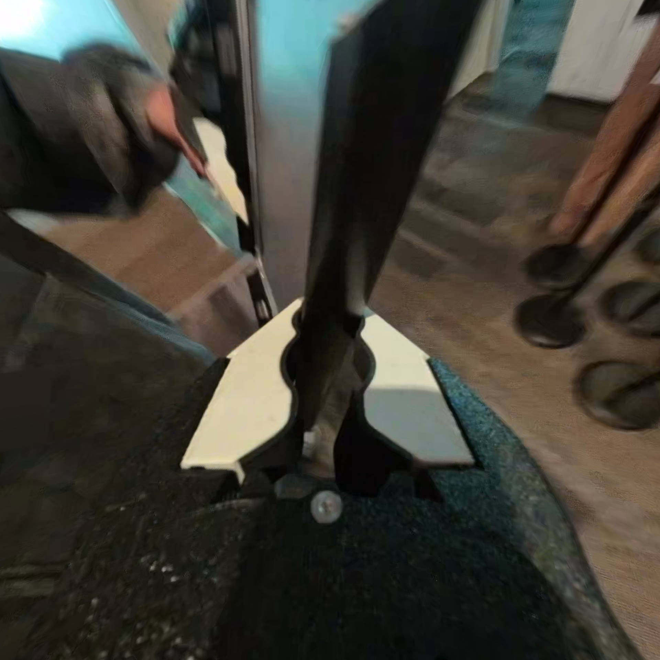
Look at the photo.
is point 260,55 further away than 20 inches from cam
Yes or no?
No.
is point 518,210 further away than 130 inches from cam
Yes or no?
No.
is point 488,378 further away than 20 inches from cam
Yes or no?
Yes.
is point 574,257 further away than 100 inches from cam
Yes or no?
No.
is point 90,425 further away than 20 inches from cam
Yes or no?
No.
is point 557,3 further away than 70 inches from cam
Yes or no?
Yes.
